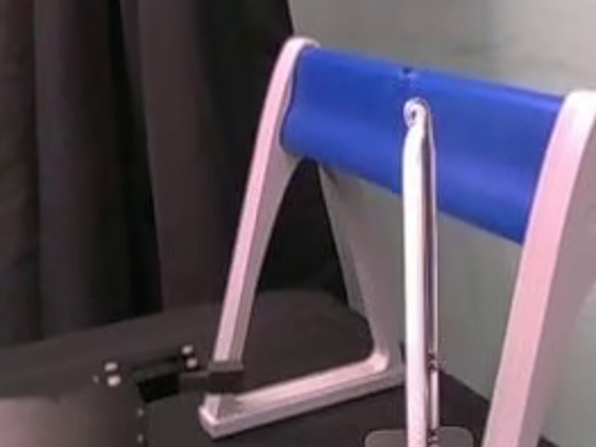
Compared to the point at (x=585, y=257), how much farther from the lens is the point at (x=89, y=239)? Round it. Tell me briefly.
My estimate is 31 in.
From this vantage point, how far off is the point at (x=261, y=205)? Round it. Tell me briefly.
Roughly 24 in from the viewpoint.
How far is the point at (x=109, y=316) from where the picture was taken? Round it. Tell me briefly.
Somewhere near 47 in.
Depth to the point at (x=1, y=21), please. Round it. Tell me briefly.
45 in, roughly.
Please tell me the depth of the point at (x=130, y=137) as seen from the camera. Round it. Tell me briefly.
I'd estimate 45 in.
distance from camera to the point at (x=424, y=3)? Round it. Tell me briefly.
It's 44 in away.
